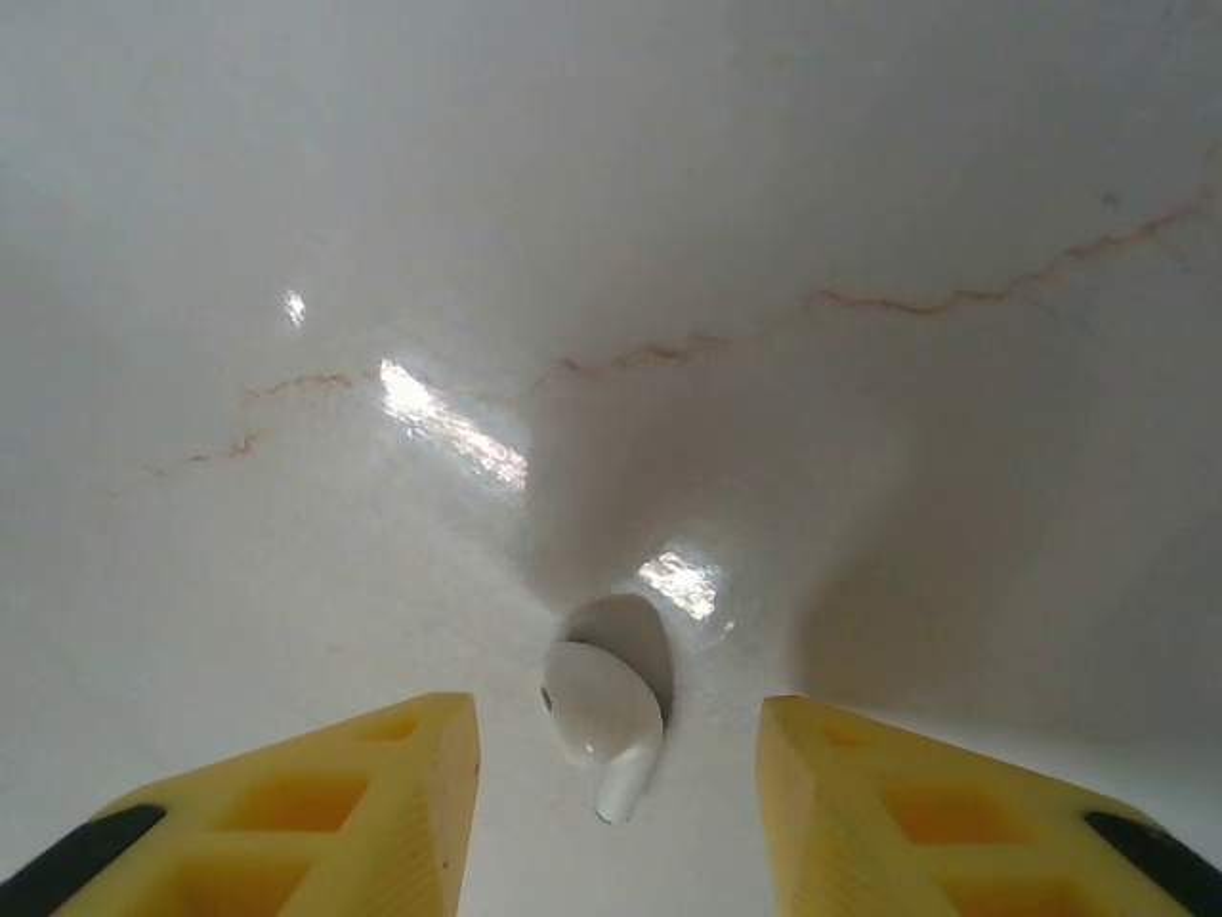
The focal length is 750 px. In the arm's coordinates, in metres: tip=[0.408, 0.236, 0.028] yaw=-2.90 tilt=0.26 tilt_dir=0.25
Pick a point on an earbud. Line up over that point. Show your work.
Earbud: pixel (604, 711)
Going straight down, the gripper lands at: (623, 709)
Error right in the picture ≈ -0.002 m
Error up in the picture ≈ 0.000 m
Picture right, in the arm's axes = (cos(yaw), sin(yaw)) = (cos(-2.90), sin(-2.90)) = (-0.971, -0.239)
Picture up, in the arm's axes = (-sin(yaw), cos(yaw)) = (0.239, -0.971)
Move = error right × picture right + error up × picture up = -0.002 × (-0.971, -0.239) + 0.000 × (0.239, -0.971) = (0.002, 0.000) m
Goal = tip + move = (0.408, 0.236) + (0.002, 0.000) = (0.410, 0.236) m
Distance to move = √(0.002² + 0.000²) = 0.002 m
Lined up already (within 0.02 m)? 0.002 < 0.02, so yes
